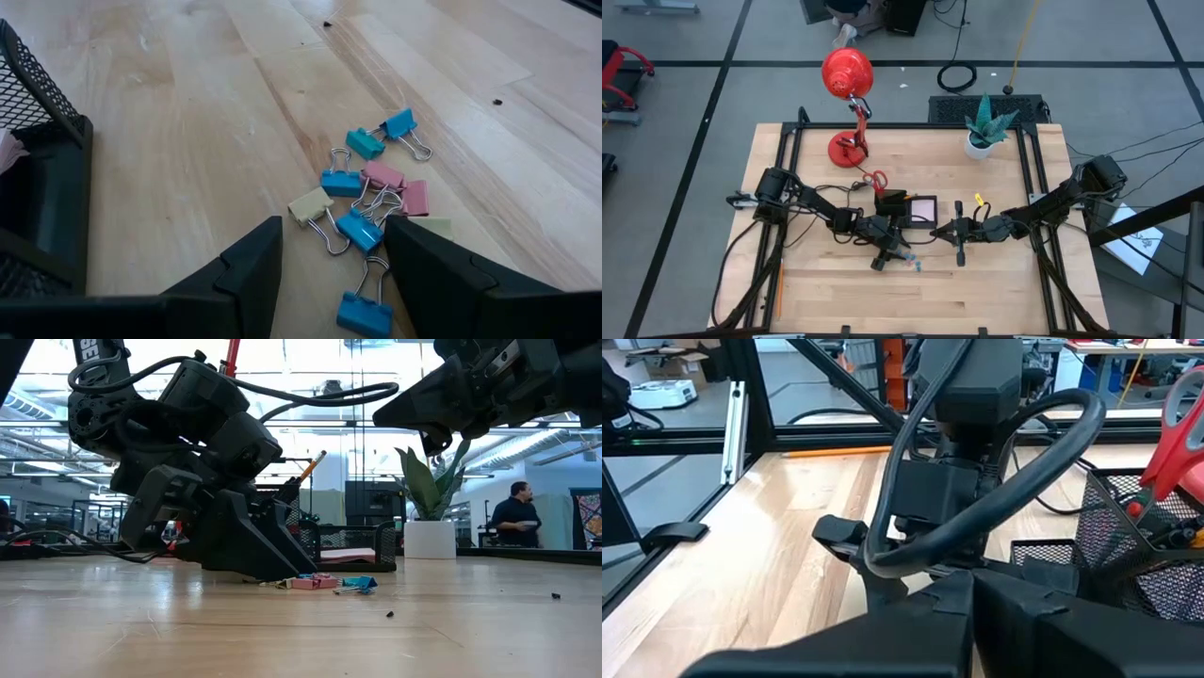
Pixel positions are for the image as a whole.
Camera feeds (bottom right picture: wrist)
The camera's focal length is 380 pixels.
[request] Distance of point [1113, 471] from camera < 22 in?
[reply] yes
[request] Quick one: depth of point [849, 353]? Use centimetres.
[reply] 252.3 cm
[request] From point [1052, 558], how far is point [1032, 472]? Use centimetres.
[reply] 24.3 cm
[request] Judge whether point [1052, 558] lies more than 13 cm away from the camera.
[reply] yes
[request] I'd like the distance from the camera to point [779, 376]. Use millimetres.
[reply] 3834 mm
